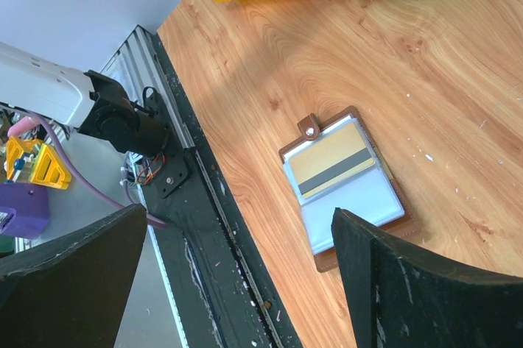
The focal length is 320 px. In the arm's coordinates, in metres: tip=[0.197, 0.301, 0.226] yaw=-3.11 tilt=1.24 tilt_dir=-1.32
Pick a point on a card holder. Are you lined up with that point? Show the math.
Card holder: at (401, 227)
Where the gripper would land if lowered straight down: (362, 244)
Offset right in the picture ≈ 0.042 m
Offset up in the picture ≈ 0.011 m
Picture right, in the arm's axes = (cos(yaw), sin(yaw)) = (cos(-3.11), sin(-3.11)) = (-1.000, -0.032)
Picture up, in the arm's axes = (-sin(yaw), cos(yaw)) = (0.032, -1.000)
Move = offset right * picture right + offset up * picture up = 0.042 * (-1.000, -0.032) + 0.011 * (0.032, -1.000) = (-0.042, -0.012) m
Target = tip + move = (0.197, 0.301) + (-0.042, -0.012) = (0.155, 0.289) m
Length of the move = sqrt((-0.042)^2 + (-0.012)^2) = 0.044 m
Lined up (within 0.02 m)? 0.044 >= 0.02, so no
